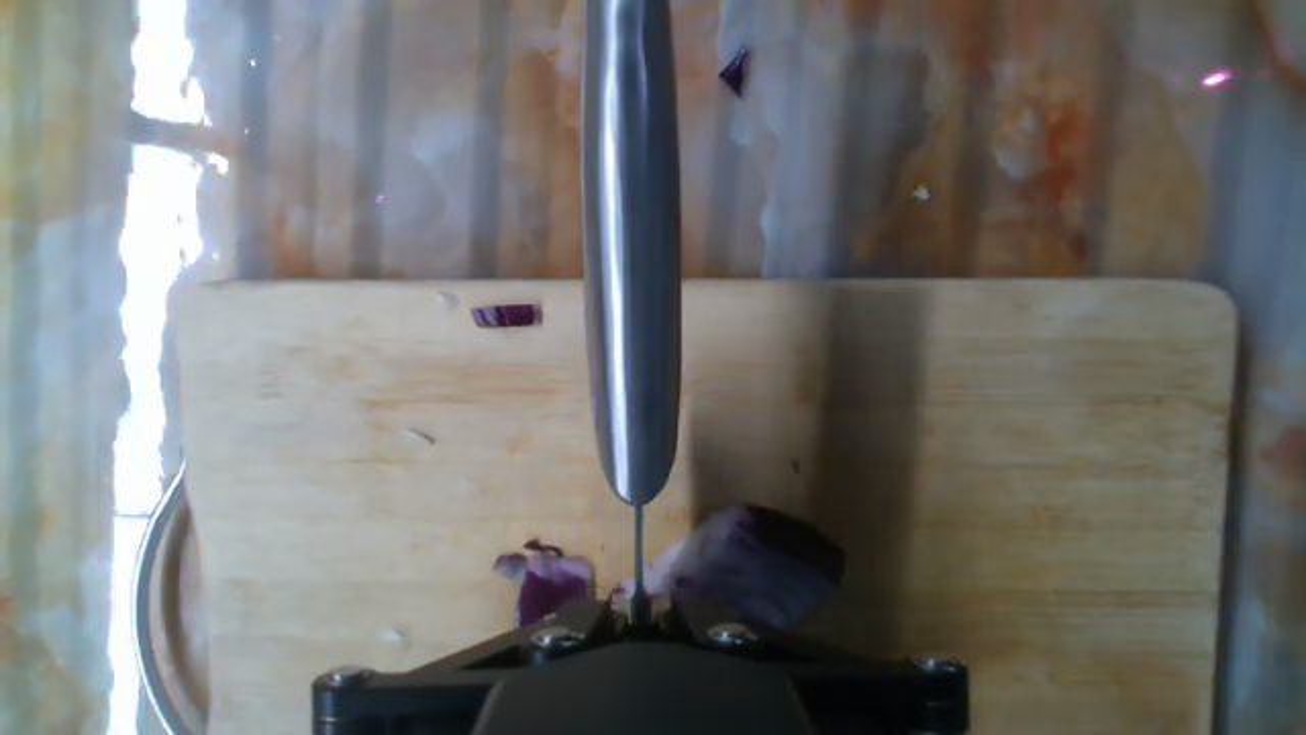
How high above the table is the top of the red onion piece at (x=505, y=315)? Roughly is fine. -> 2 cm.
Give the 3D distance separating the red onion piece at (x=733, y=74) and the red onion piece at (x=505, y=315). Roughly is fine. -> 11 cm.
